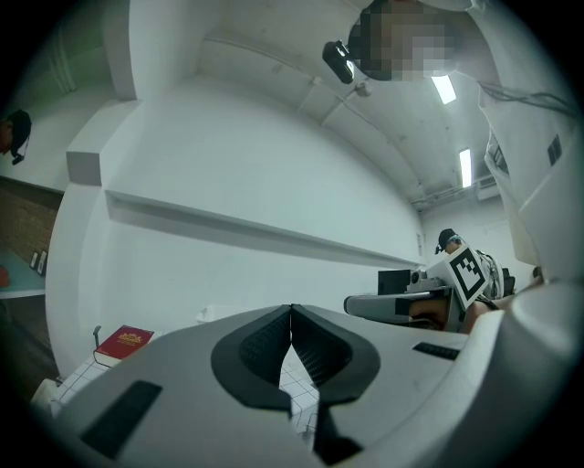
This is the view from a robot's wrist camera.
Q: Which one is closer to the lens, the point at (375,172) or the point at (379,125), in this image?
[a] the point at (375,172) [b] the point at (379,125)
A: b
Q: Compute the norm of the vector from the point at (379,125) to the point at (308,267).
[a] 1.5 metres [b] 2.3 metres [c] 3.5 metres [d] 5.3 metres
A: b
Q: Length of the straight line joining the point at (383,202) and the point at (375,172)?
[a] 0.4 metres [b] 0.6 metres
A: b
